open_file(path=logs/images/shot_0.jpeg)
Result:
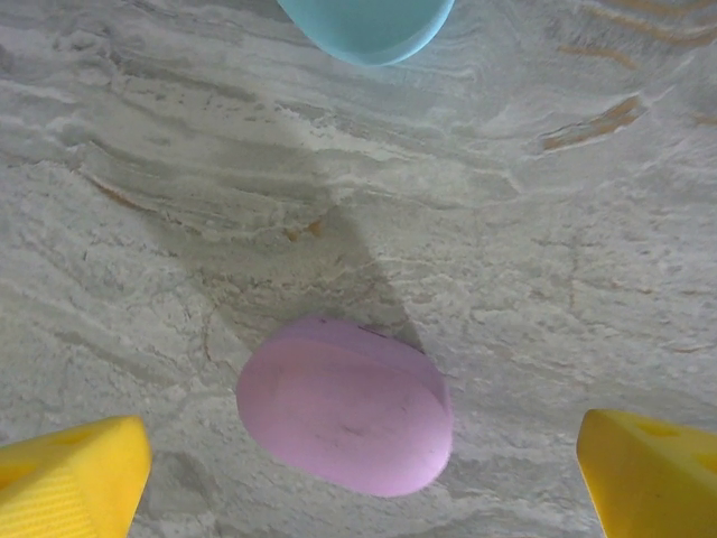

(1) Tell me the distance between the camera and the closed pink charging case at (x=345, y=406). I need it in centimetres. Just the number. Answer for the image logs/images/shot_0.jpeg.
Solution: 11.2
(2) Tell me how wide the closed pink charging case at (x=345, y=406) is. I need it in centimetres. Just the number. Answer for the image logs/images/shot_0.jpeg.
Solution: 5.8
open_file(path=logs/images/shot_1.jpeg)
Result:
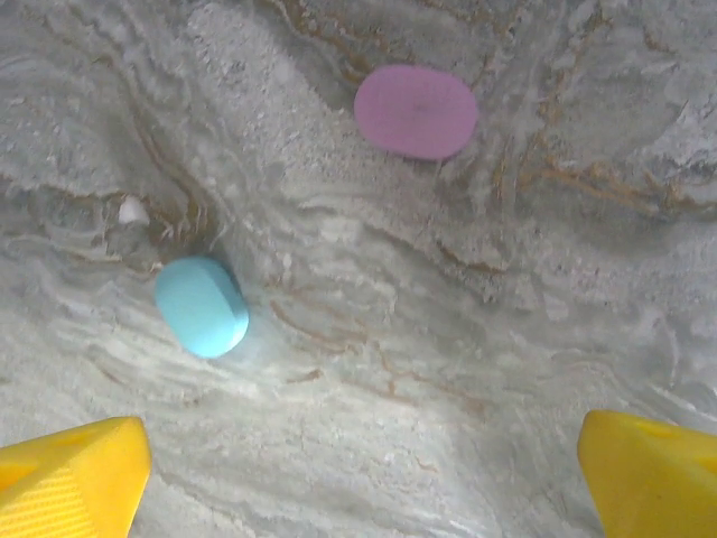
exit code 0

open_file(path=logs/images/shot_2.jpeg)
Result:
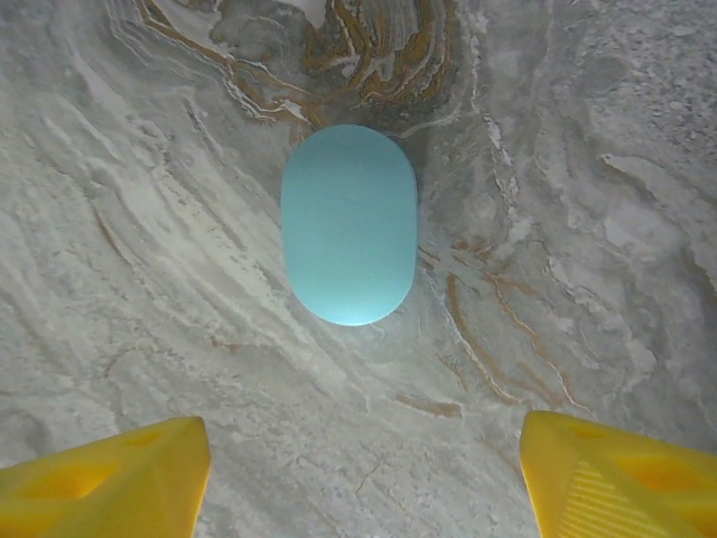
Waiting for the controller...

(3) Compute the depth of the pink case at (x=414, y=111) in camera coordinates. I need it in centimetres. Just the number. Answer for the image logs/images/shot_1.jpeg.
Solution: 20.8
